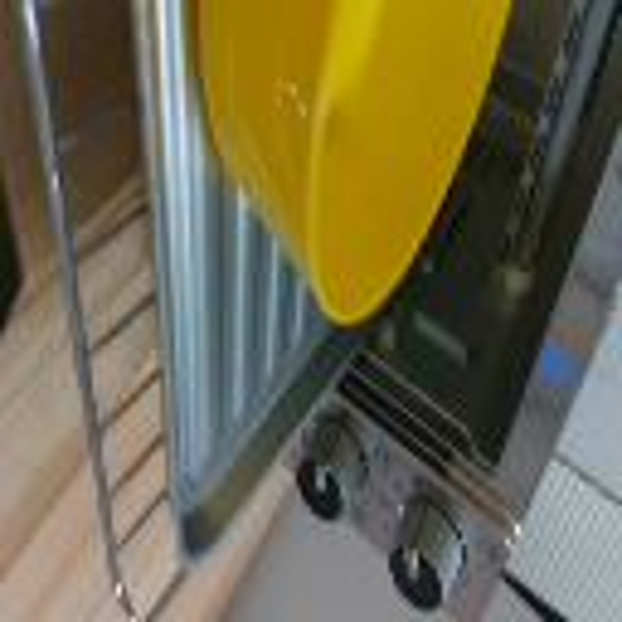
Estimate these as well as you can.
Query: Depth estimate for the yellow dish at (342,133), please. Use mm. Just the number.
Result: 227
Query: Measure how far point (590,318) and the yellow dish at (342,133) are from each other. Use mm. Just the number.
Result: 112
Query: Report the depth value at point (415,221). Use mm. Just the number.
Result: 218
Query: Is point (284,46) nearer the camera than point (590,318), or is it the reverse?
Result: point (284,46)
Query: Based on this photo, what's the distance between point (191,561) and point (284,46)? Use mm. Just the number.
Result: 156
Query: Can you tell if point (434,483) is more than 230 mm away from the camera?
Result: Yes.
